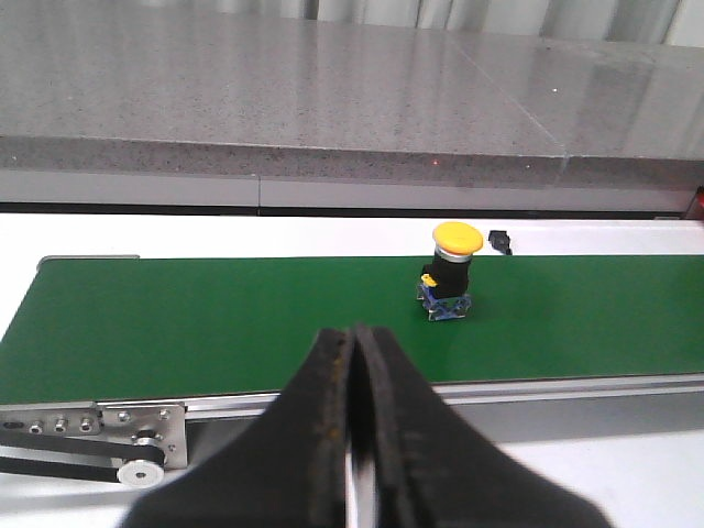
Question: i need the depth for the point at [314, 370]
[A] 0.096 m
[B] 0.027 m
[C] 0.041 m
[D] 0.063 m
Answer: [A] 0.096 m

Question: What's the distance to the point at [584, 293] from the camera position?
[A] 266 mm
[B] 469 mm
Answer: [B] 469 mm

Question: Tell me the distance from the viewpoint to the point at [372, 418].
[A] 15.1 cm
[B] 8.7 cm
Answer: [B] 8.7 cm

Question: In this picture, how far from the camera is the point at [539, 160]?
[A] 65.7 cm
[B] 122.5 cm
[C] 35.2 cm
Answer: [A] 65.7 cm

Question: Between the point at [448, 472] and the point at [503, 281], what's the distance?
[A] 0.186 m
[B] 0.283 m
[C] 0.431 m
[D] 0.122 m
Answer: [C] 0.431 m

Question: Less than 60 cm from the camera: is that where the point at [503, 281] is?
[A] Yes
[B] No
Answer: [A] Yes

